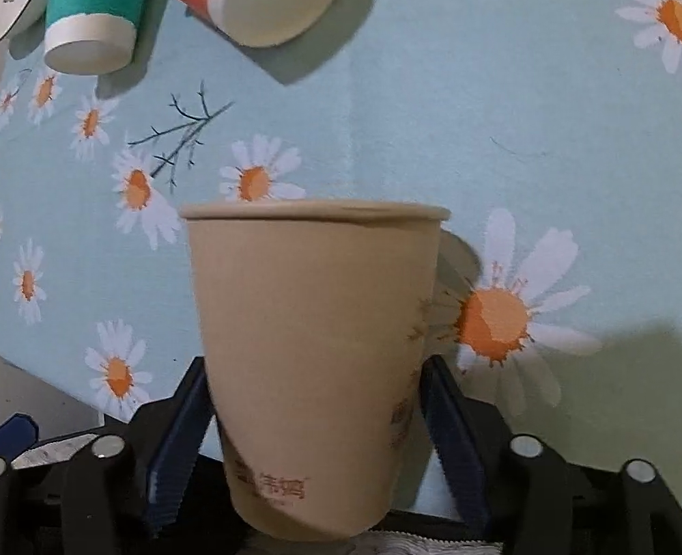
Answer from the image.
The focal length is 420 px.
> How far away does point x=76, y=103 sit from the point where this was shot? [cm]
Close to 22.6 cm.
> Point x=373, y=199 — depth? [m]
Roughly 0.142 m from the viewpoint.
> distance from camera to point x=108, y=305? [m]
About 0.202 m.
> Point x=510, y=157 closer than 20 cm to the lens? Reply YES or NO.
YES
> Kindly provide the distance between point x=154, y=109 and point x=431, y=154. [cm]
It comes to 14.6 cm.
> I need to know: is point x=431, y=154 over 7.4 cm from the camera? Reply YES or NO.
YES
